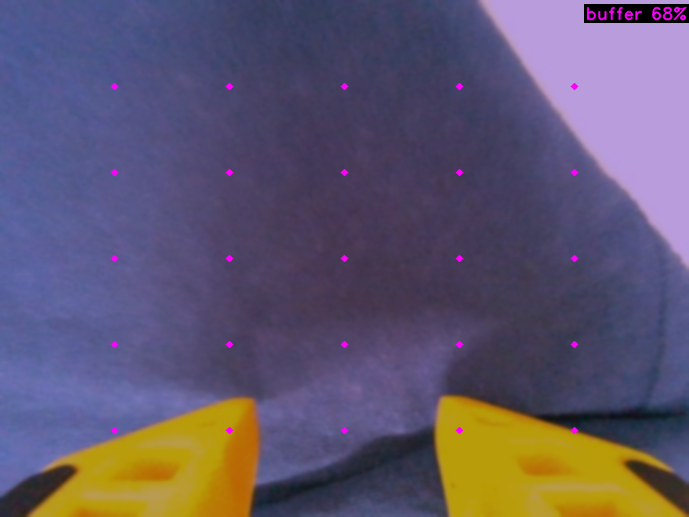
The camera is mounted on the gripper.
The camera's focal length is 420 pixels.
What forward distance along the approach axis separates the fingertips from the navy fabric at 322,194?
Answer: 1.0 centimetres
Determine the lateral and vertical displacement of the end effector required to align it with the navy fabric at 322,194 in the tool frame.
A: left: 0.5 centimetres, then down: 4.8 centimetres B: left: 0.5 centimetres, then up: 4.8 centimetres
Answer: B
